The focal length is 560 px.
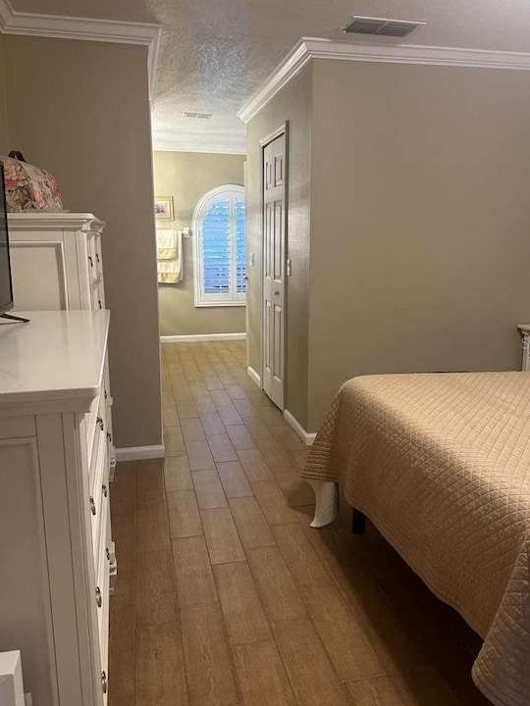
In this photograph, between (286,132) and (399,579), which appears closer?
(399,579)

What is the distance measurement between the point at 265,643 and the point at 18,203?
6.08 ft

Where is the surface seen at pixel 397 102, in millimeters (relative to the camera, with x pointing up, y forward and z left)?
(1559, 3452, -821)

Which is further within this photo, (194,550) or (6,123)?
(6,123)

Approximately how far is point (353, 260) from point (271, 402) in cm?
163

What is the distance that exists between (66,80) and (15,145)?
1.50 ft

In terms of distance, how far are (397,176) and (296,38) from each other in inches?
39.8

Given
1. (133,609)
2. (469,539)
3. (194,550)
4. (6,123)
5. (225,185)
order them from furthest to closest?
(225,185) > (6,123) > (194,550) > (133,609) > (469,539)

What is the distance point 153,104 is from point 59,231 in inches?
131

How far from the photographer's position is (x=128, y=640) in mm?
1996

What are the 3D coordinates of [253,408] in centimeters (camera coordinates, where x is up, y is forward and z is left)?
(-45, 459, 9)

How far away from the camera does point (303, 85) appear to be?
3.49 m

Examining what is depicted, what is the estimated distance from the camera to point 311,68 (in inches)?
131

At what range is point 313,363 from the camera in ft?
11.9

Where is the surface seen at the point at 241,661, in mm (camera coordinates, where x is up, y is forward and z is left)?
(-1029, 1897, 76)

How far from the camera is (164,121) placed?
566cm

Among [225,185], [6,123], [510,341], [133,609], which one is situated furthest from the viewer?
[225,185]

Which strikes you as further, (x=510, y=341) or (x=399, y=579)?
(x=510, y=341)

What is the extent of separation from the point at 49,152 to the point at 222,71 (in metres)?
1.37

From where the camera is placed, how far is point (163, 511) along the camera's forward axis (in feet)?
9.56

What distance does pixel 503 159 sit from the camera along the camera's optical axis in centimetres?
363

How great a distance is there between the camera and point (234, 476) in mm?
3319

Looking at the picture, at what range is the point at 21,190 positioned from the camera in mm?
2156
